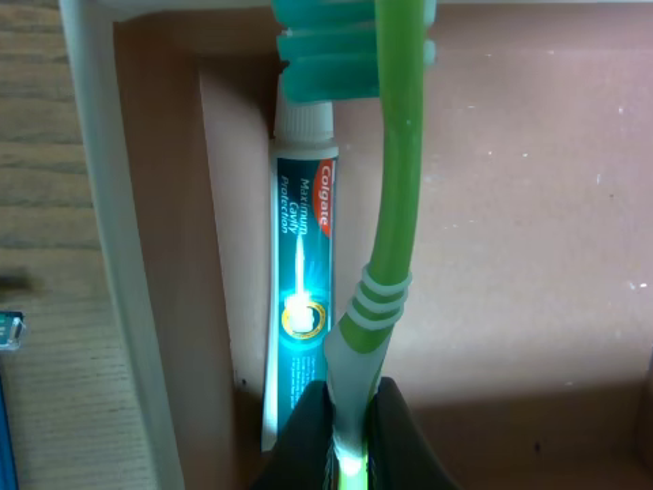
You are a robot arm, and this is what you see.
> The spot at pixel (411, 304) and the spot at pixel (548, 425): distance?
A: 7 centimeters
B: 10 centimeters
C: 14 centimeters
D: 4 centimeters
B: 10 centimeters
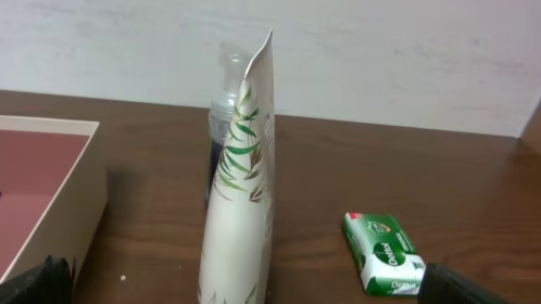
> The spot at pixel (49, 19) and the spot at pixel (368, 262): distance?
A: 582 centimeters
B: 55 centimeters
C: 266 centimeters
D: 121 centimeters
B: 55 centimeters
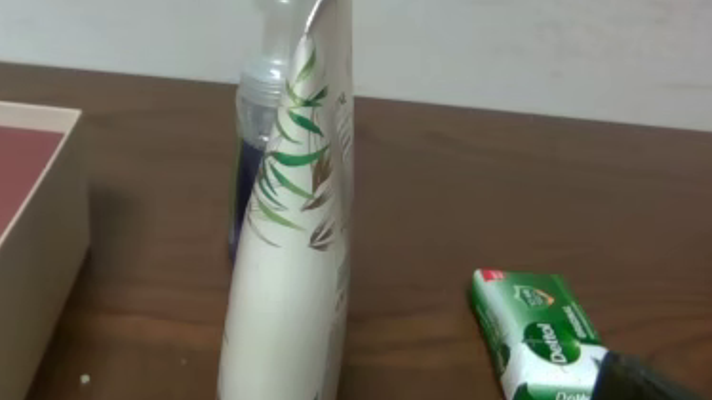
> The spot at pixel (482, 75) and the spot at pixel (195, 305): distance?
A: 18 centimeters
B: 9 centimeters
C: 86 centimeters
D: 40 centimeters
D: 40 centimeters
